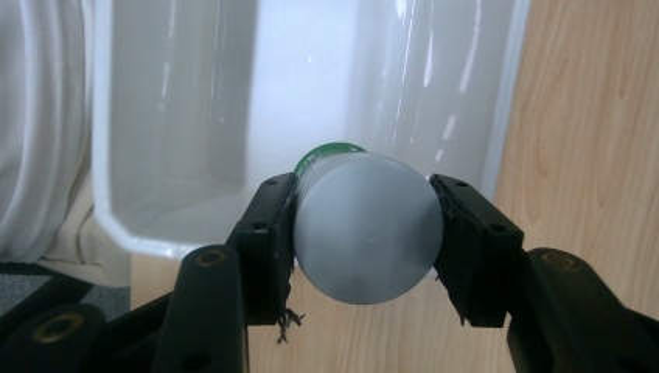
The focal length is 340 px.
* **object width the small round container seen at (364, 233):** 4 centimetres.
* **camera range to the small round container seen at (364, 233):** 9 centimetres.
